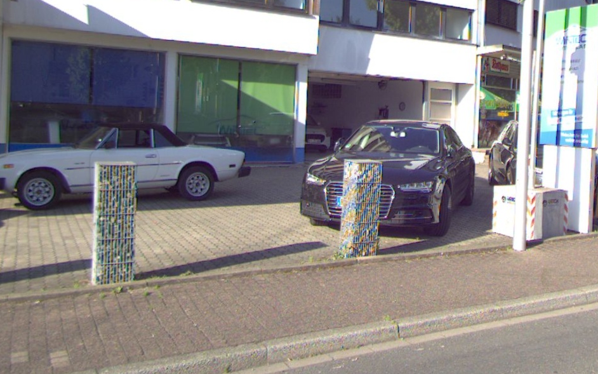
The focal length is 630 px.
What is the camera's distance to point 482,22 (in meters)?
20.8

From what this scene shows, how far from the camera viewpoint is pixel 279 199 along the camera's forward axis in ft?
34.6

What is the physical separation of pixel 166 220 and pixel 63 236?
4.41 feet

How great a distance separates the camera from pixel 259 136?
1817 cm

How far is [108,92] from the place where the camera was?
54.5ft

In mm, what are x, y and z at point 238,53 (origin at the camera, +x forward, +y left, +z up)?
(17570, 1634, 3554)

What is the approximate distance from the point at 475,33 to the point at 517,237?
14.9 metres

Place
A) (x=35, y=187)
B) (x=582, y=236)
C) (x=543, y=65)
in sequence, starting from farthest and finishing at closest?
(x=35, y=187)
(x=543, y=65)
(x=582, y=236)

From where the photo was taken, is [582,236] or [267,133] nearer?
[582,236]

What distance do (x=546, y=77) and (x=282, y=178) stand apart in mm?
6588

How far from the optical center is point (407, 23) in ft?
64.6

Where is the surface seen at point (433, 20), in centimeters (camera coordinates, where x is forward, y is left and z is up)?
(2188, -484, 582)

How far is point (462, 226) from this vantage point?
327 inches

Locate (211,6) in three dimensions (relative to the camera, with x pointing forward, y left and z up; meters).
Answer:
(16.39, 2.23, 4.46)

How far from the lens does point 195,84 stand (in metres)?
17.3

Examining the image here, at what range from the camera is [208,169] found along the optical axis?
449 inches

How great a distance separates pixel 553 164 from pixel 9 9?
12293 mm

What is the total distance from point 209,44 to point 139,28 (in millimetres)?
1964

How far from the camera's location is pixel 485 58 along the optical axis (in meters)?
21.0

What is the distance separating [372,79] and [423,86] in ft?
13.5

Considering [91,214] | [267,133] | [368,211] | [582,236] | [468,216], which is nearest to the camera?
[91,214]

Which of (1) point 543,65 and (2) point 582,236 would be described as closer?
(2) point 582,236

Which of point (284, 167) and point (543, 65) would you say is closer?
point (543, 65)
